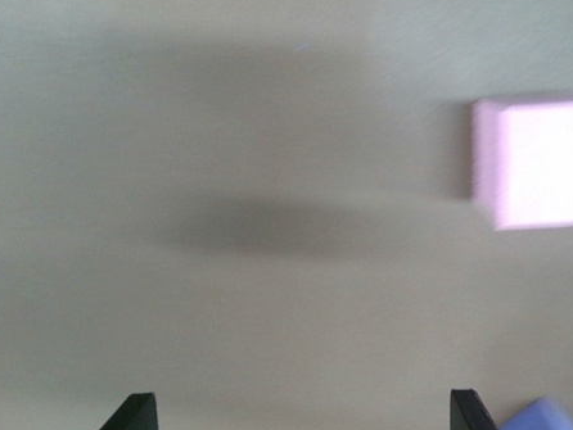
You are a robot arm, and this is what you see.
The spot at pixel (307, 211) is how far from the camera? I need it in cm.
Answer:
Around 31cm
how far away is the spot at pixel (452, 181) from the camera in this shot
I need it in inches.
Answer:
Around 12in
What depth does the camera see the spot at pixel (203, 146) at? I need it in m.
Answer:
Around 0.31m
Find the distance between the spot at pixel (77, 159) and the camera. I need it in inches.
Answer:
Around 13in
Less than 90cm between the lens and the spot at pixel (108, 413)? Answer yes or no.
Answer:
Yes
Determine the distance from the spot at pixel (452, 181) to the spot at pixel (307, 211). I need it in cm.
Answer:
Around 9cm
